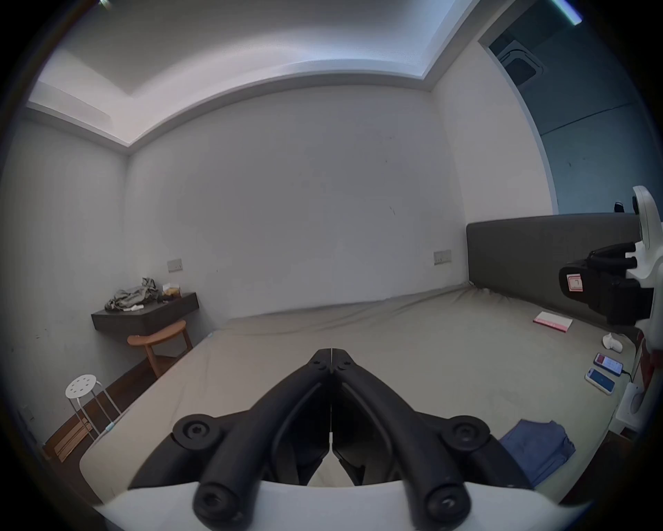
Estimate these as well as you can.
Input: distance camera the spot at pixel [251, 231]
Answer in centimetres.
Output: 132.5 centimetres
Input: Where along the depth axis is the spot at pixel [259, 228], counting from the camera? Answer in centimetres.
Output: 132.5 centimetres
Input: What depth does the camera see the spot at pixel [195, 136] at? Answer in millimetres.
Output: 1201 millimetres
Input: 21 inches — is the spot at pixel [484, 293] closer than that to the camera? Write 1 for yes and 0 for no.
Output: 0
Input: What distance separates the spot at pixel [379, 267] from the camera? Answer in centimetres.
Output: 139.7 centimetres
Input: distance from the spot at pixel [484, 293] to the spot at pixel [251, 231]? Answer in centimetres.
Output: 174.3 centimetres
